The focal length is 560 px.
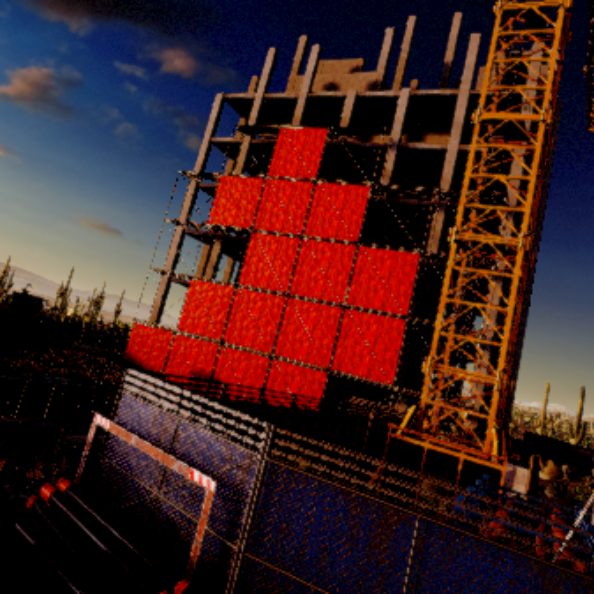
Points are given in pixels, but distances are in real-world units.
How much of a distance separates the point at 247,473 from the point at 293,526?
3.00 feet

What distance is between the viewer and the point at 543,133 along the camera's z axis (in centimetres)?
2112

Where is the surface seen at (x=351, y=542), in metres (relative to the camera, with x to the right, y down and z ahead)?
(0.59, 2.75, 6.77)

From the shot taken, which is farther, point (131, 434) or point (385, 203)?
point (385, 203)

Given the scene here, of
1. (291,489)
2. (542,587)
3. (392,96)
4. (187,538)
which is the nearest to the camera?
(542,587)

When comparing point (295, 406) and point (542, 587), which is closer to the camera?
point (542, 587)

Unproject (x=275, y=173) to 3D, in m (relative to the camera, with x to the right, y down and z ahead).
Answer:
(-1.61, -8.85, 39.13)

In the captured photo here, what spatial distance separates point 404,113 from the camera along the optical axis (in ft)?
125

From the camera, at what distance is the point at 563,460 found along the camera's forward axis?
34.1 m

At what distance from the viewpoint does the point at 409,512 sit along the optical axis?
6505mm

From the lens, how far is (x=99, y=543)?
803cm

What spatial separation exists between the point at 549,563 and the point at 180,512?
185 inches

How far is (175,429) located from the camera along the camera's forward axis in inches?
345

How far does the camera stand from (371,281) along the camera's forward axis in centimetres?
3451

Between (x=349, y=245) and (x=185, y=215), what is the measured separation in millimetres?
15367

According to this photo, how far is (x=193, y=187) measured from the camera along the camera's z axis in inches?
1756

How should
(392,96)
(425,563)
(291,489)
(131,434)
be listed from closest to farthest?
(425,563), (291,489), (131,434), (392,96)

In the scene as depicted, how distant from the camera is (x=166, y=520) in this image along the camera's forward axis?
849cm

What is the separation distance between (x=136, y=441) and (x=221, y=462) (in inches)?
67.3

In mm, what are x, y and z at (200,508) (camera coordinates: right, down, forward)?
(-1375, 2880, 8063)

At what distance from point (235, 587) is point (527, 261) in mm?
18850

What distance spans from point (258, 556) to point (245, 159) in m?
38.8

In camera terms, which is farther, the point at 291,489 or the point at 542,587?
the point at 291,489
